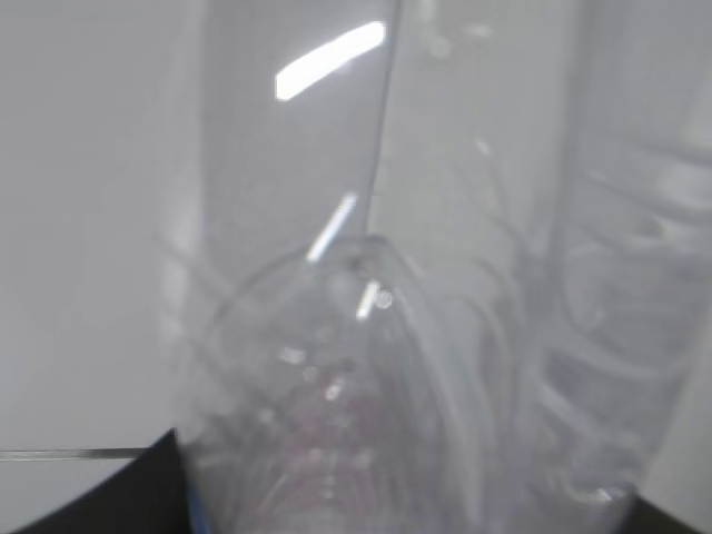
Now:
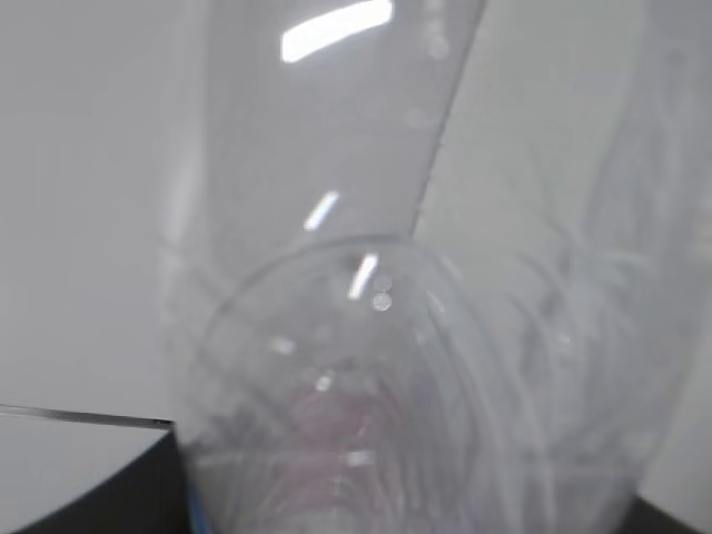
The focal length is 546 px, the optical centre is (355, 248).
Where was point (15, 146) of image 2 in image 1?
[7, 193]
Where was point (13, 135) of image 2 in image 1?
[4, 183]
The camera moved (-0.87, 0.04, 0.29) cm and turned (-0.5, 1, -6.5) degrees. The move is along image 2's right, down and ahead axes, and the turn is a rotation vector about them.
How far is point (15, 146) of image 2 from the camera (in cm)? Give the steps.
In image 1: (7, 193)
Lens distortion: small
With the camera's turn undone = (7, 193) rotated by (0.5, -1, 6.5) degrees = (2, 147)
Parallax in x = 2 − 15 = -13 px
Pixels from centre = 2 − 355 = -353 px
Depth = (focal length × move right − pixels from centre × move ahead) / parallax = (546 × (-0.87) − (-353) × 0.29) / (-13) = (-475.02 − (-102.37)) / (-13) = -372.65 / (-13) = 28.7 cm
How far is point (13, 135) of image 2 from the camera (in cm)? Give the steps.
In image 1: (4, 183)
Lens distortion: small
With the camera's turn undone = (4, 183) rotated by (0.5, -1, 6.5) degrees = (0, 137)
Parallax in x = 0 − 13 = -13 px
Pixels from centre = 0 − 355 = -355 px
Depth = (focal length × move right − pixels from centre × move ahead) / parallax = (546 × (-0.87) − (-355) × 0.29) / (-13) = (-475.02 − (-102.95)) / (-13) = -372.07 / (-13) = 28.6 cm
